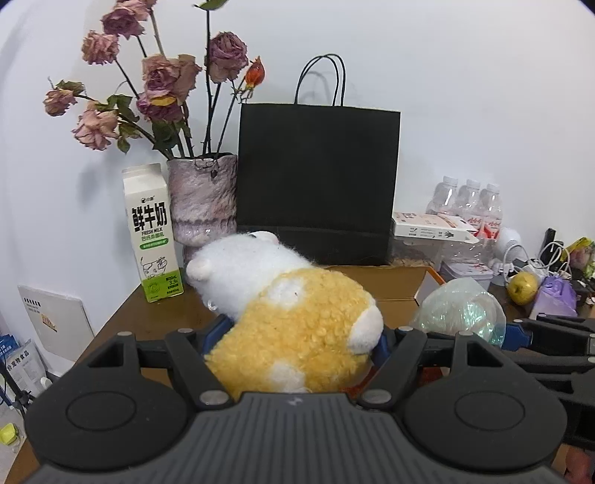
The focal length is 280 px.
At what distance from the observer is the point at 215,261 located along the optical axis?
13.8cm

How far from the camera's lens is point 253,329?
101 mm

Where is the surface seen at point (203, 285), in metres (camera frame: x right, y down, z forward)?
(-0.048, 0.020, 0.138)

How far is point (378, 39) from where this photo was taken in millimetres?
417

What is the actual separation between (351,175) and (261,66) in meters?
0.21

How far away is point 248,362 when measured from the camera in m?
0.09

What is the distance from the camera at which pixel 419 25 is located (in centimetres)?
39.4

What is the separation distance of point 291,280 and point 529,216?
2.463 ft

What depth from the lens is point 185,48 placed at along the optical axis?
0.43m

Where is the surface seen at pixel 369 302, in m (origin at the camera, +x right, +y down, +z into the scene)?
(0.031, 0.023, 0.111)

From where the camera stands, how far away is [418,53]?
421 millimetres

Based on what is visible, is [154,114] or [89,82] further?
[89,82]

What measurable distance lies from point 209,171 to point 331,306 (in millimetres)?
368

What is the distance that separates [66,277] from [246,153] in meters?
0.72

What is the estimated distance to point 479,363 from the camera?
0.08 meters

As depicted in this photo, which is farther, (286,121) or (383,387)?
(286,121)

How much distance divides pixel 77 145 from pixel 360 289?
2.429 ft

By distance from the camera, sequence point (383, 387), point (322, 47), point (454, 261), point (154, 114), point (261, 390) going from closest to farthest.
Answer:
1. point (383, 387)
2. point (261, 390)
3. point (154, 114)
4. point (322, 47)
5. point (454, 261)

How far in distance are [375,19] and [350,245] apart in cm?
46.3

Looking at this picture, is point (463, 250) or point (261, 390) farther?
point (463, 250)

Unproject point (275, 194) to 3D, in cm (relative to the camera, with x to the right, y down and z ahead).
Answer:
(-3.3, -8.6, 43.5)

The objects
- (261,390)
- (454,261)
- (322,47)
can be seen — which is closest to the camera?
(261,390)

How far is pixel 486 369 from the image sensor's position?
61mm
